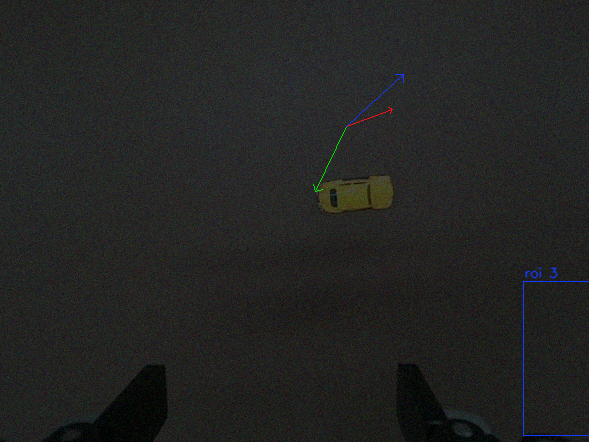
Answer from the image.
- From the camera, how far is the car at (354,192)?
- about 54.5 centimeters
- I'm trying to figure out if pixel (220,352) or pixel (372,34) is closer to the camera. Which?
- pixel (372,34)
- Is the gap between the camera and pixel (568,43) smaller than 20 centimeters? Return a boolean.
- false
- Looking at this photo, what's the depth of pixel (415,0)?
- about 52.8 centimeters
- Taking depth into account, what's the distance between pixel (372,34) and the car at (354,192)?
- about 21.9 centimeters
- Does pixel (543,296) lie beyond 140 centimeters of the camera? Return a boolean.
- false
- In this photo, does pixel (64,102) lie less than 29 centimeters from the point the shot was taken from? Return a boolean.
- false
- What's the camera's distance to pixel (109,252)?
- about 60.2 centimeters
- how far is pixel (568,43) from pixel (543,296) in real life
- about 36.8 centimeters
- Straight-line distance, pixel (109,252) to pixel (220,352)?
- about 22.9 centimeters
